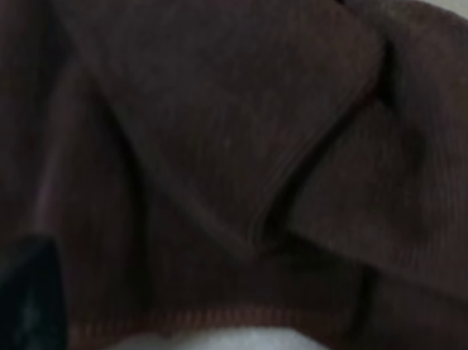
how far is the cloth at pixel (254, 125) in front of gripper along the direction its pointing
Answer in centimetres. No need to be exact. roughly 5 cm
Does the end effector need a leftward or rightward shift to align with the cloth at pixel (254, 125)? left
